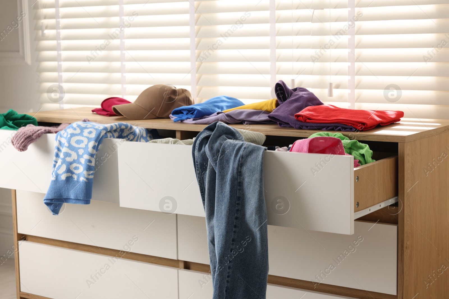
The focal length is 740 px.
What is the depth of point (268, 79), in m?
2.96
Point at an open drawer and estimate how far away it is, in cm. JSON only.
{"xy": [284, 186], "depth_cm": 203.3}
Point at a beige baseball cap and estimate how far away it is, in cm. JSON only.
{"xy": [155, 103], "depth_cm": 275.8}
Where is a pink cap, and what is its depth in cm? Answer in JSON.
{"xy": [318, 145], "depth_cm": 208.6}
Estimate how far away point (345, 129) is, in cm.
230.2
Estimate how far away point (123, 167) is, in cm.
227.8
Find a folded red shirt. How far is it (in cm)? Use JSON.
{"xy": [348, 116], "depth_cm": 232.1}
